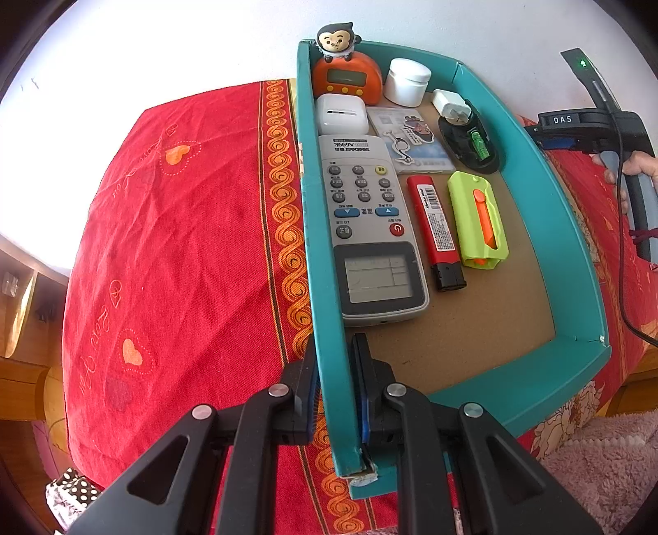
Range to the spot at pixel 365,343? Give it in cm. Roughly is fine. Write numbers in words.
eleven centimetres
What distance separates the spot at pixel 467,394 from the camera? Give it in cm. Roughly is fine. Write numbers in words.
thirteen centimetres
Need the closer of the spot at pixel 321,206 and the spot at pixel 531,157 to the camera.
the spot at pixel 321,206
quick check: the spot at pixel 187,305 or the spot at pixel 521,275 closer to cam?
the spot at pixel 187,305
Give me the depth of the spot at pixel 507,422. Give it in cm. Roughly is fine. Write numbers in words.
ten centimetres
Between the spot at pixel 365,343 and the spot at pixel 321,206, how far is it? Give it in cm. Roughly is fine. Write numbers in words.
six centimetres
